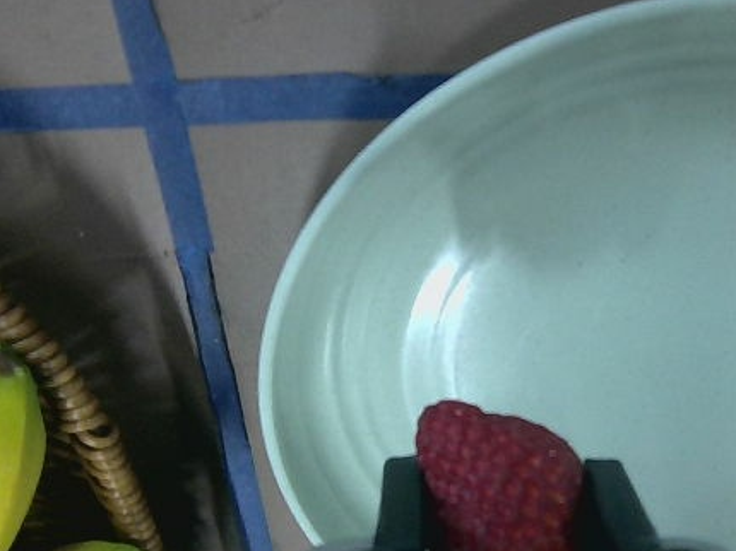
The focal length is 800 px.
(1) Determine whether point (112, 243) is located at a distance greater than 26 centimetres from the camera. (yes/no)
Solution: No.
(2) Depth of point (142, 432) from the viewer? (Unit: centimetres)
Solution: That's 23 centimetres.
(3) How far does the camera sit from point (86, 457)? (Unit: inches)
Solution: 7 inches, roughly.
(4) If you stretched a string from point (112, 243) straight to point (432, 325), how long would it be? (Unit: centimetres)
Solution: Close to 8 centimetres.
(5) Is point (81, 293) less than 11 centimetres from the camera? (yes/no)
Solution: No.
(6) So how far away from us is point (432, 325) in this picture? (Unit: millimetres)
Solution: Its depth is about 190 millimetres.
